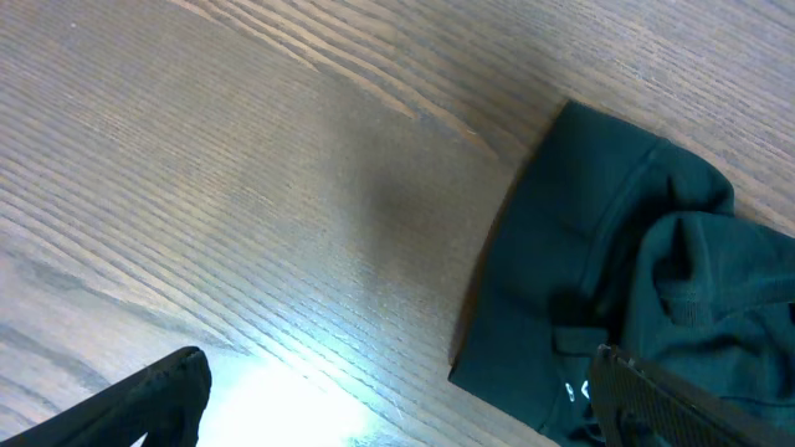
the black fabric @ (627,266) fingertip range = 7.9 inches
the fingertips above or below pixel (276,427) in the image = above
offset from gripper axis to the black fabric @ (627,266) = right by 5.4 inches, down by 2.2 inches
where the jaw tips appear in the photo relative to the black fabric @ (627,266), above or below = below
